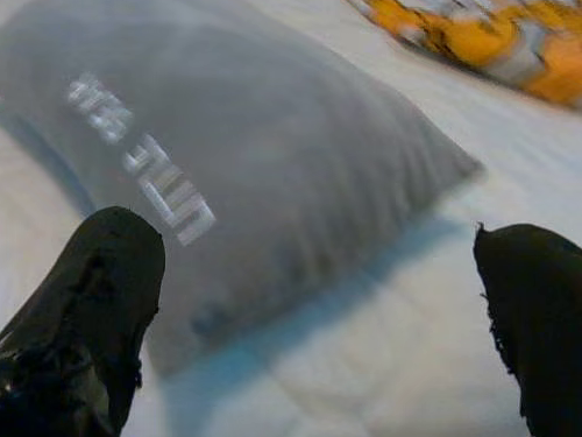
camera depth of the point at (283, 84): 292 millimetres
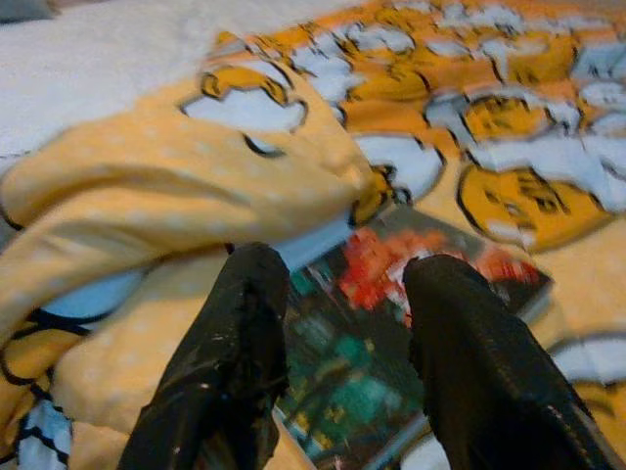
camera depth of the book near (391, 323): 264 millimetres
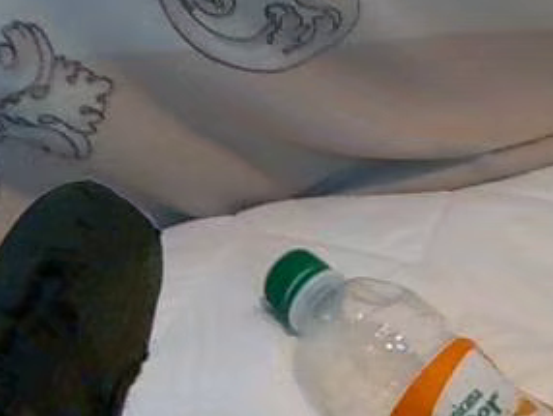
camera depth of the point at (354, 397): 313 millimetres
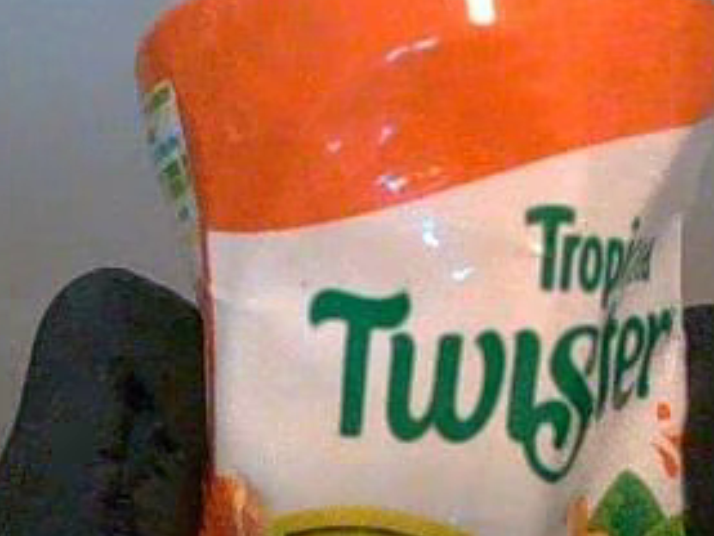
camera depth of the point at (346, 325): 66 millimetres
